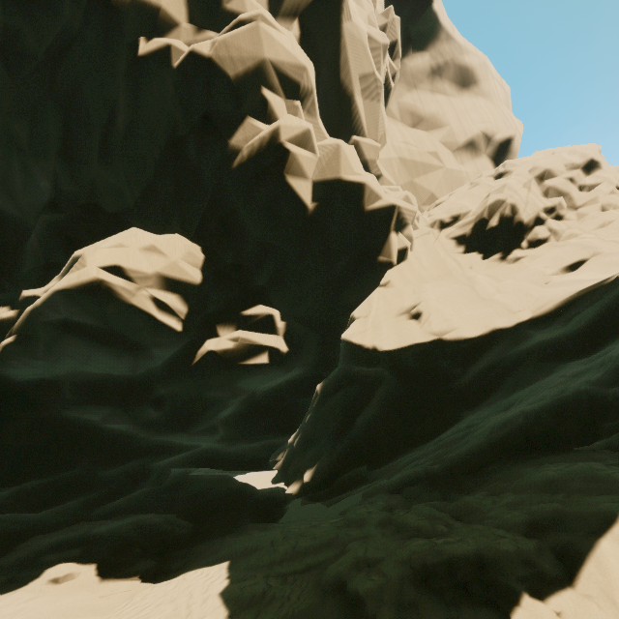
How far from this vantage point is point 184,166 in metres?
11.2

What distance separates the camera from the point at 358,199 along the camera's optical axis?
11.3 m

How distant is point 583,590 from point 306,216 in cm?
1190

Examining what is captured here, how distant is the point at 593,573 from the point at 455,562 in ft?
9.12

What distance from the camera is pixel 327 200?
37.1ft

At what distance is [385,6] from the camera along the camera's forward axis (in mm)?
20000

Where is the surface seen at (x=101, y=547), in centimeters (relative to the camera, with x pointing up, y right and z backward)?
(-844, -738, -1096)

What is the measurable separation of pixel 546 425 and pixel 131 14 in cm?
2295

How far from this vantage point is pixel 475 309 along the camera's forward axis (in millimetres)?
6668

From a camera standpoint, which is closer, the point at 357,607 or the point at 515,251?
the point at 357,607

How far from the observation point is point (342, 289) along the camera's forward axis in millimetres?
12250

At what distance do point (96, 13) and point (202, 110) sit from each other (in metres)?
5.05

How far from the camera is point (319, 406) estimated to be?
31.2ft

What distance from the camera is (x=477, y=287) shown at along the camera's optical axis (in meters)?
8.51

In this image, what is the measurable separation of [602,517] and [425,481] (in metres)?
8.04

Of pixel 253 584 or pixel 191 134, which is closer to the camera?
pixel 253 584

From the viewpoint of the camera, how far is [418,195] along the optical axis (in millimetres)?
18953

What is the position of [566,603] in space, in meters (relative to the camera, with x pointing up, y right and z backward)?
(-5.86, 5.12, -6.18)

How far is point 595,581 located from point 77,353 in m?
14.6

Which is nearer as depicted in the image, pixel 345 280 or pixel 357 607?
pixel 357 607

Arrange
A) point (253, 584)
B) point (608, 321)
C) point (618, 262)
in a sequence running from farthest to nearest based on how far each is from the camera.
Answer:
point (253, 584)
point (608, 321)
point (618, 262)

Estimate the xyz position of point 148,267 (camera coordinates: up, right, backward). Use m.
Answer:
(1.27, -4.87, -9.35)

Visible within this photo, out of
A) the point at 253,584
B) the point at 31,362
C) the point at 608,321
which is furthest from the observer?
the point at 31,362
